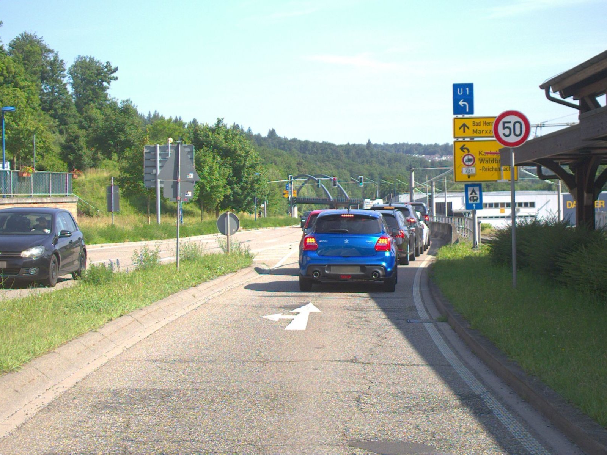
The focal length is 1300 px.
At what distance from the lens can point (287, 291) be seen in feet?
73.9

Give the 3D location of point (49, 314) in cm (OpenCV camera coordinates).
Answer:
(-286, 98, 1461)

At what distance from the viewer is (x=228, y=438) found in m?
8.26

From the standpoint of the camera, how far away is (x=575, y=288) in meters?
20.5

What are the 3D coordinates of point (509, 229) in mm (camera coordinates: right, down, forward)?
(4518, 51, 28563)

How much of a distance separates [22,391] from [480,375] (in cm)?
409

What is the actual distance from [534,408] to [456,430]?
1.36m

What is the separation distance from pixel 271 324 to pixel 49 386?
235 inches

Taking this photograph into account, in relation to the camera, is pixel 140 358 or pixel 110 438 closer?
pixel 110 438

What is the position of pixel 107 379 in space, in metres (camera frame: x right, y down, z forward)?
(-1.63, 1.26, 10.78)

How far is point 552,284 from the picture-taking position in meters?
21.4

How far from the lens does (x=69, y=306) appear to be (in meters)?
15.5

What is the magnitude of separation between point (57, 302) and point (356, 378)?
5589 millimetres

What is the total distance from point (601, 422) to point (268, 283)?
1654 cm

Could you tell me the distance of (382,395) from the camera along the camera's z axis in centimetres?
1010

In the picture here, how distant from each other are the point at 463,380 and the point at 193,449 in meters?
3.89

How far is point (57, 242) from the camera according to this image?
936 inches

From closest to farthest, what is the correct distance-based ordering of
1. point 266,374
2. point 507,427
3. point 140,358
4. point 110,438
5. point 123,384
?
1. point 110,438
2. point 507,427
3. point 123,384
4. point 266,374
5. point 140,358

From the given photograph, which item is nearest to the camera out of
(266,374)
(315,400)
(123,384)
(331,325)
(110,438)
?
(110,438)

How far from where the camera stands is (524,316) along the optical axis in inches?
587

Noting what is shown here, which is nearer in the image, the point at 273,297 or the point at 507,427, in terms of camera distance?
the point at 507,427

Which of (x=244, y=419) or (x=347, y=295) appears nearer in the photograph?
(x=244, y=419)

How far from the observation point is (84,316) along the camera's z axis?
46.9 ft
